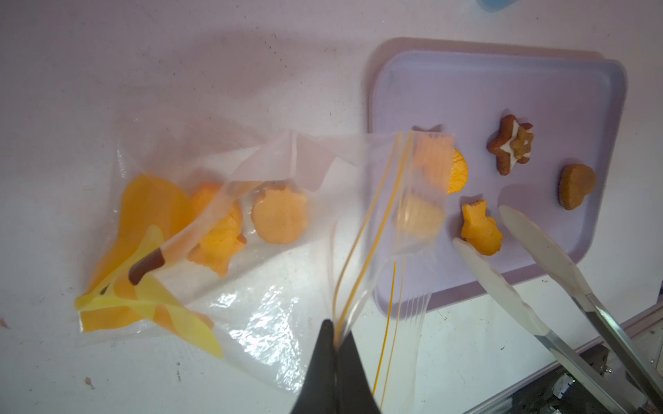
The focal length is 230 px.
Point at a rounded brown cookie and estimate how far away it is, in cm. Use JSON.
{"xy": [576, 186], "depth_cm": 26.9}
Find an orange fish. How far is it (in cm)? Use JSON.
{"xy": [218, 236], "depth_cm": 15.4}
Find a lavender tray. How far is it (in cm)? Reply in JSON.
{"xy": [502, 78], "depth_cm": 22.0}
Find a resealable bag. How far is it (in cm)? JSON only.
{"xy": [273, 286], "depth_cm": 19.0}
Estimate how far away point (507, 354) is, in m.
0.323
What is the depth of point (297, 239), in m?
0.183
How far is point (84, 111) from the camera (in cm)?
13.5
